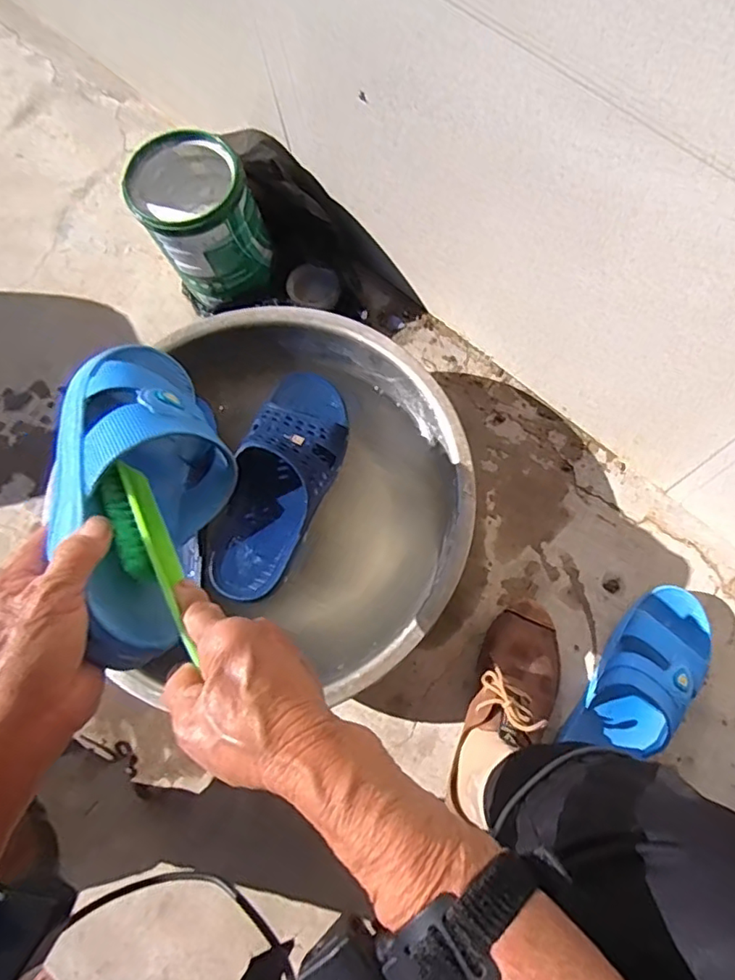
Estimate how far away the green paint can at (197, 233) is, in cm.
70.8
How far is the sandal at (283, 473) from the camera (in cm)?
60.7
